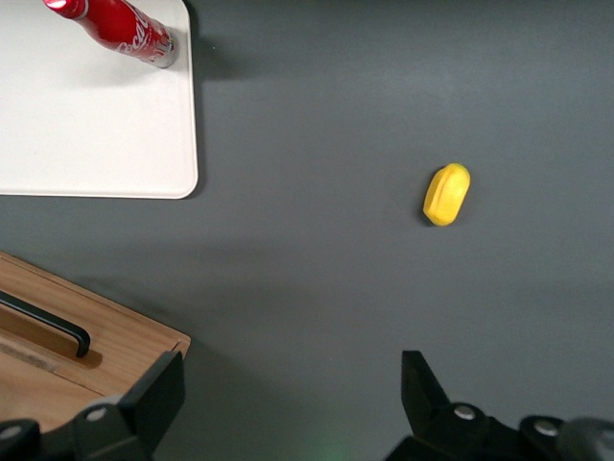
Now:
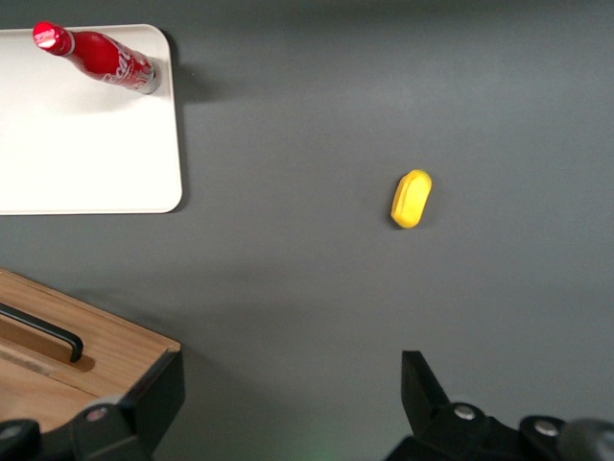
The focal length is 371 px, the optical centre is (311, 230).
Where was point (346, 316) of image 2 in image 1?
[368, 315]
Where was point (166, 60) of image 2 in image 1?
[185, 30]
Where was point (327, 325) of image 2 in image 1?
[347, 324]
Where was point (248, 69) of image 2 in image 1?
[276, 45]
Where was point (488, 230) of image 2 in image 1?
[525, 230]
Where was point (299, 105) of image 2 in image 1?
[330, 87]
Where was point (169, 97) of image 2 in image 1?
[187, 72]
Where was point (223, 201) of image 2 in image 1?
[241, 188]
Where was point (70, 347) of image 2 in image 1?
[76, 341]
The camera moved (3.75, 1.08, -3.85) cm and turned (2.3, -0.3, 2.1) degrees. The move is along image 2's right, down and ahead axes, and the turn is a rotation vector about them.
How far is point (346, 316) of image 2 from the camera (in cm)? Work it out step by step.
Match in image 1: (368, 315)
Lens distortion: small
Corrected for the turn = (368, 315) rotated by (-2.3, 0.3, -2.1) degrees = (374, 329)
Parallax in x = 374 - 346 = 28 px
Pixels from centre = 374 - 311 = 63 px
Depth = (focal length * move right - pixels from centre * move ahead) / parallax = (371 * 3.75 - 63 * (-3.85)) / 28 = (1391.25 - (-242.55)) / 28 = 1633.8 / 28 = 58.4 cm
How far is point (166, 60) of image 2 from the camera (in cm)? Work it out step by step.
Match in image 1: (185, 30)
Lens distortion: small
Corrected for the turn = (185, 30) rotated by (-2.3, 0.3, -2.1) degrees = (183, 54)
Parallax in x = 183 - 166 = 17 px
Pixels from centre = 183 - 311 = -128 px
Depth = (focal length * move right - pixels from centre * move ahead) / parallax = (371 * 3.75 - (-128) * (-3.85)) / 17 = (1391.25 - 492.8) / 17 = 898.45 / 17 = 52.9 cm
